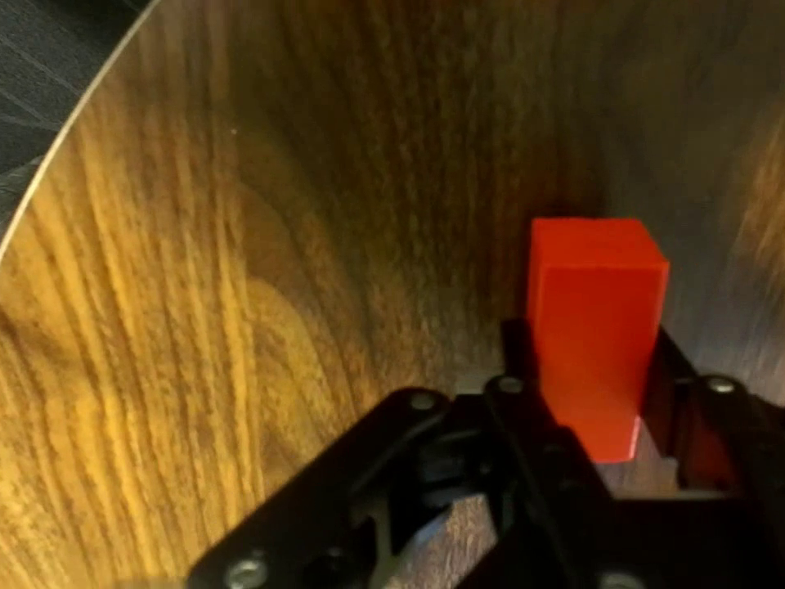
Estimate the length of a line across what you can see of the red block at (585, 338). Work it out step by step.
Real size ≈ 3.1 cm
Edges: (529, 335), (655, 343)
Size in pixels = √((655 − 529)² + (343 − 335)²) = 126 px
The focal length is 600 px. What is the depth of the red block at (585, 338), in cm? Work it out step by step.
Depth = focal length × real size ÷ size in pixels = 600 × 3.1 ÷ 126 = 14.8 cm
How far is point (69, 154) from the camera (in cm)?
13.7
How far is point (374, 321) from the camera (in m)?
0.173
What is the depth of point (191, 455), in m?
0.185
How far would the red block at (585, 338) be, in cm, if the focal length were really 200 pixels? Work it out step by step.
Depth = focal length × real size ÷ size in pixels = 200 × 3.1 ÷ 126 = 4.9 cm
